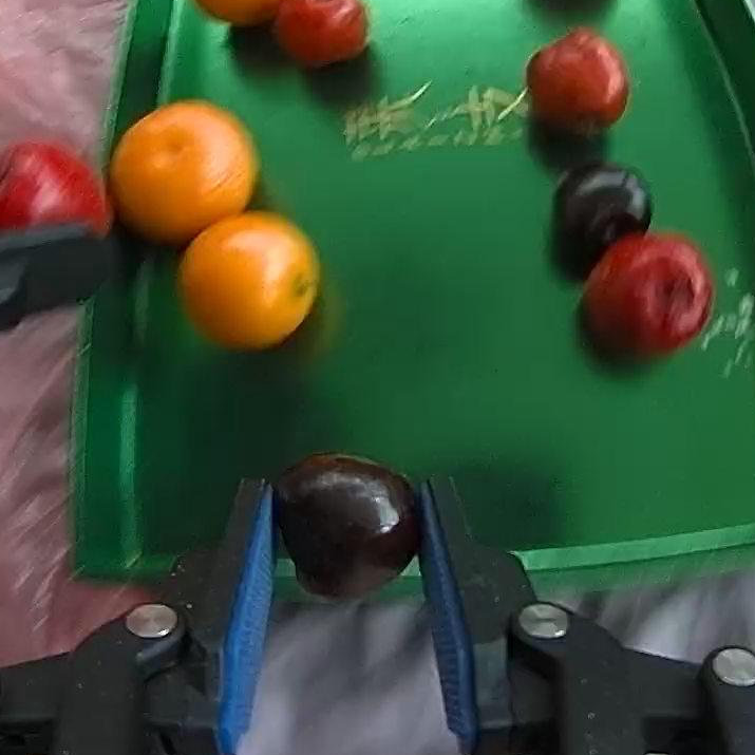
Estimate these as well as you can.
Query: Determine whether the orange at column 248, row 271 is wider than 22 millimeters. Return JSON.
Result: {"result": true}
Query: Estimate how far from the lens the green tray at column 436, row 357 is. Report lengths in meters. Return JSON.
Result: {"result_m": 0.185}
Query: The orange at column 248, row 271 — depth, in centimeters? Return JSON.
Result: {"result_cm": 17.2}
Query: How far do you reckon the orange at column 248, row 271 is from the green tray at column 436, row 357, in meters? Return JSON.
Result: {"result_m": 0.058}
